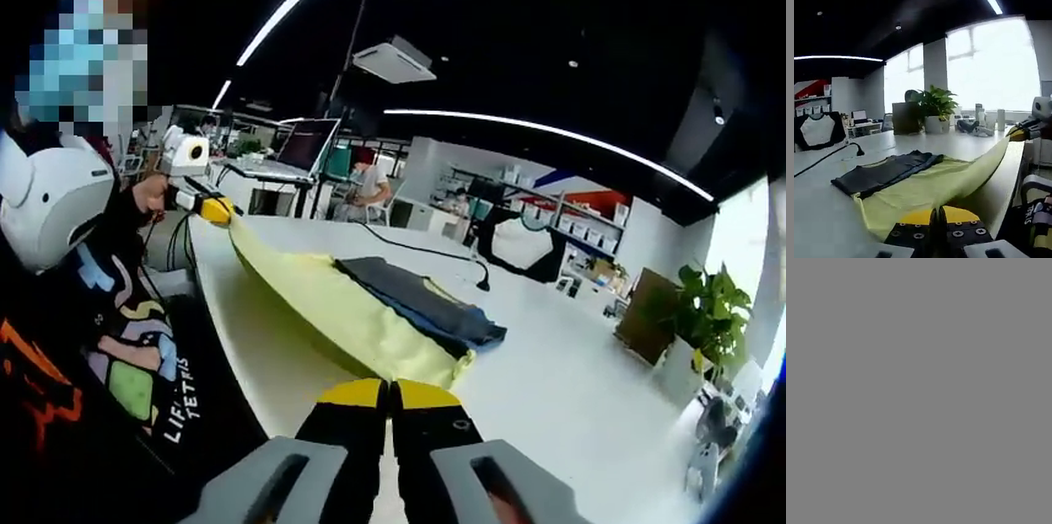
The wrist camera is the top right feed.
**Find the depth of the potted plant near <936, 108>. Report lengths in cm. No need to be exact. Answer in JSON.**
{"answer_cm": 108}

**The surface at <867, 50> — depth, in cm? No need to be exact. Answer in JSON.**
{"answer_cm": 353}

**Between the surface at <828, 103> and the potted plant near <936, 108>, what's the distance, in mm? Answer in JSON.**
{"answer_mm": 4724}

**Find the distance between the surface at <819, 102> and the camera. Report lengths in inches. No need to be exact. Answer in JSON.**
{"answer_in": 158}

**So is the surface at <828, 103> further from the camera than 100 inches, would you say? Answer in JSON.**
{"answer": true}

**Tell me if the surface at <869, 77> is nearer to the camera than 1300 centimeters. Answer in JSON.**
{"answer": true}

